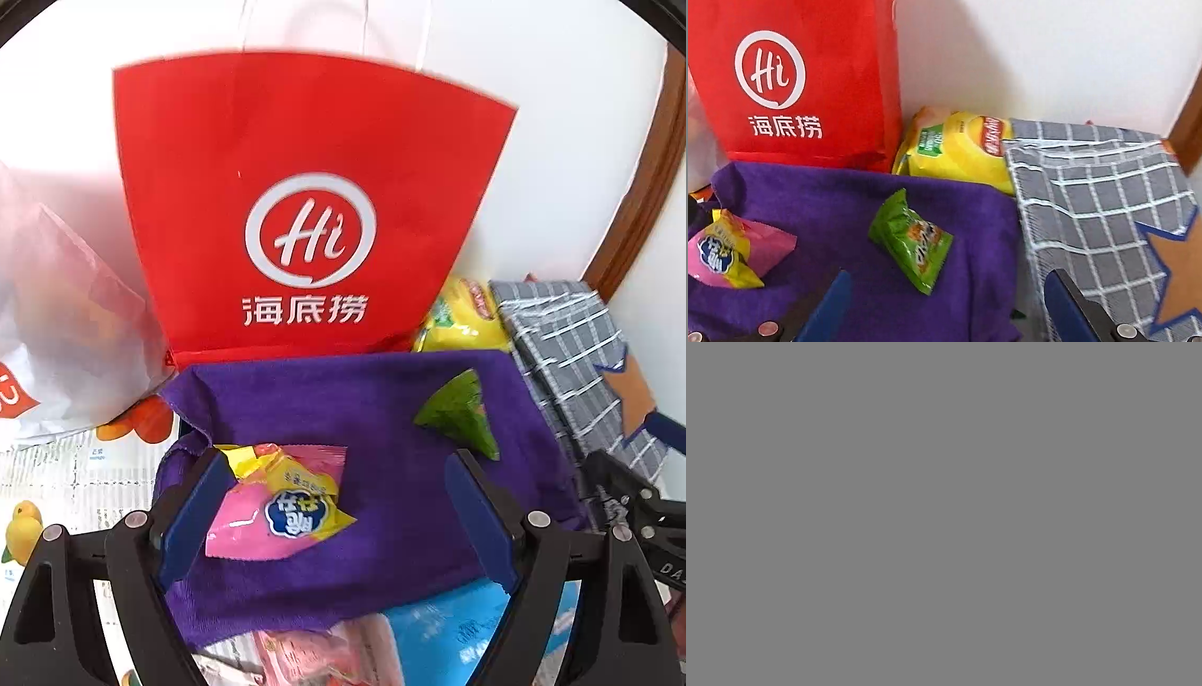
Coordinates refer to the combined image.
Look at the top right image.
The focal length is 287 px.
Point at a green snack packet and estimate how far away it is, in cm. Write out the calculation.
Pixel: (914, 241)
Opposite edges: (879, 208), (941, 268)
Apparent size = sqrt((941 - 879)^2 + (268 - 208)^2) = 86 px
Real size ≈ 7.9 cm
Depth = focal length * real size / apparent size = 287 * 7.9 / 86 = 26.4 cm
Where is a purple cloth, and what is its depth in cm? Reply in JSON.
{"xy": [868, 297], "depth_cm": 23.7}
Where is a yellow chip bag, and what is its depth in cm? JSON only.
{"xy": [961, 153], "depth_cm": 31.1}
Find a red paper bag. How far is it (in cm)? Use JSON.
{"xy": [793, 56], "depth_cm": 19.7}
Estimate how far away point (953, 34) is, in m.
0.303
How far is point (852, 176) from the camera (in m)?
0.290
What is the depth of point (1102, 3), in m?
0.255
